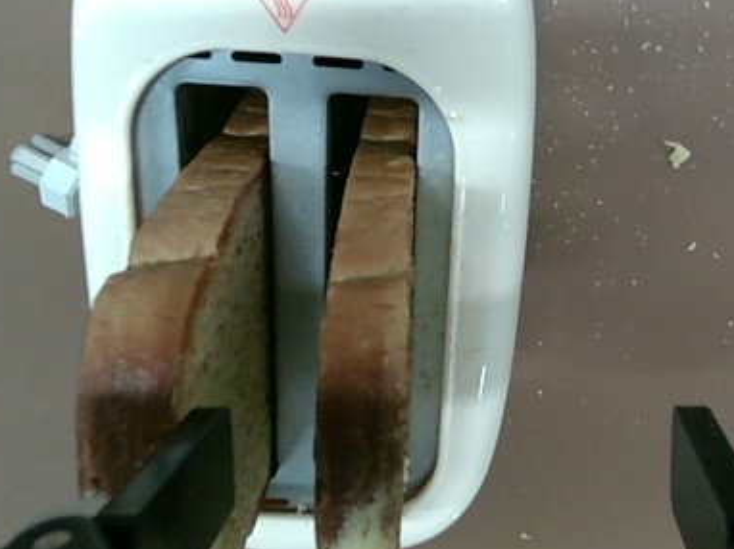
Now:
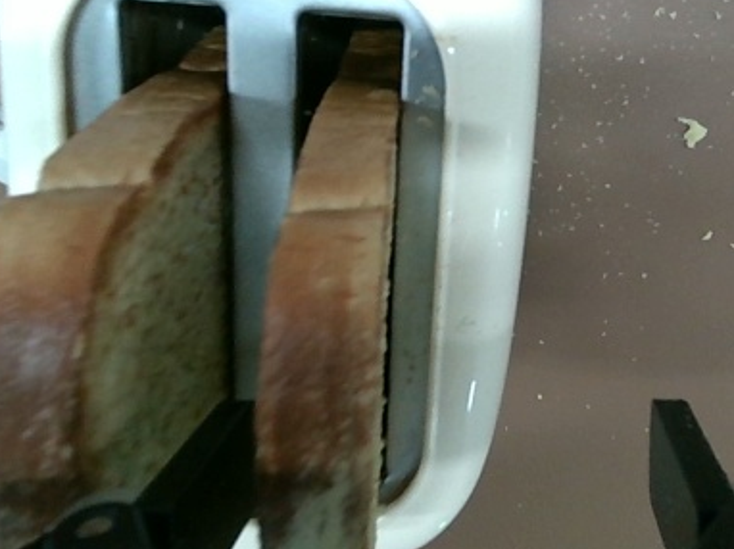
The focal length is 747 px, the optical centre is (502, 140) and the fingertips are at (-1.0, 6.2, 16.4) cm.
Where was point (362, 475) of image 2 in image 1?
[396, 492]
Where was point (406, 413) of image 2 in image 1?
[423, 424]
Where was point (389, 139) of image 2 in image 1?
[408, 209]
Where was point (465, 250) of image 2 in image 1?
[472, 291]
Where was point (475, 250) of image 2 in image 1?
[481, 291]
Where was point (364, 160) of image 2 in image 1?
[389, 232]
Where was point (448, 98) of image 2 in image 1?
[457, 165]
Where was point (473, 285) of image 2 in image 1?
[480, 319]
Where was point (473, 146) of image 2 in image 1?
[478, 206]
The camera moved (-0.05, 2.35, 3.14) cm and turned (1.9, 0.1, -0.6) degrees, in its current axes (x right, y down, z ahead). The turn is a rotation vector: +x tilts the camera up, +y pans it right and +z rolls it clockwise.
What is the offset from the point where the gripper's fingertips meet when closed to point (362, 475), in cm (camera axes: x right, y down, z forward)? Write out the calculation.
Match in image 1: (396, 492)
Lens distortion: small
Corrected for the turn = (396, 492) rotated by (-1.9, -0.1, 0.6) degrees = (389, 522)
Shift in y = 522 - 475 = 47 px
Pixels from centre = 522 - 140 = 382 px
Depth = (focal length · move down - pixels from centre · move ahead) / shift = (747 · 2.35 - 382 · 3.14) / 47 = (1755.45 - 1199.48) / 47 = 555.97 / 47 = 11.8 cm
Right of the camera = (x - centre x) · depth / focal length = (362 - 502) · 11.8 / 747 = -2.2 cm
Down from the camera = (y - centre y) · depth / focal length = (475 - 140) · 11.8 / 747 = 5.3 cm
From the fingertips = (right, down, depth) - fingertips = (-2.2, 5.3, 11.8) - (-1.0, 6.2, 16.4) = (-1.2, -0.9, -4.6) cm
Would closing now pinch that exact spot? maybe
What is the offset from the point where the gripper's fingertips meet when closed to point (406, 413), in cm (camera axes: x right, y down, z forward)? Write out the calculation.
Match in image 1: (423, 424)
Lens distortion: small
Corrected for the turn = (423, 424) rotated by (-1.9, -0.1, 0.6) degrees = (417, 452)
Shift in y = 452 - 413 = 39 px
Pixels from centre = 452 - 140 = 312 px
Depth = (focal length · move down - pixels from centre · move ahead) / shift = (747 · 2.35 - 312 · 3.14) / 39 = (1755.45 - 979.68) / 39 = 775.77 / 39 = 19.9 cm
Right of the camera = (x - centre x) · depth / focal length = (406 - 502) · 19.9 / 747 = -2.6 cm
Down from the camera = (y - centre y) · depth / focal length = (413 - 140) · 19.9 / 747 = 7.3 cm
From the fingertips = (right, down, depth) - fingertips = (-2.6, 7.3, 19.9) - (-1.0, 6.2, 16.4) = (-1.6, 1.1, 3.5) cm
Would closing now pinch that exact spot? no
